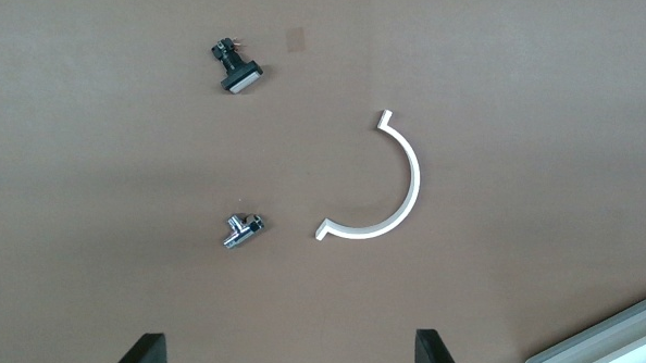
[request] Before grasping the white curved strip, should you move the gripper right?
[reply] Yep
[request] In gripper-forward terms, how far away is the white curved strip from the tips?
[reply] 40.6 centimetres
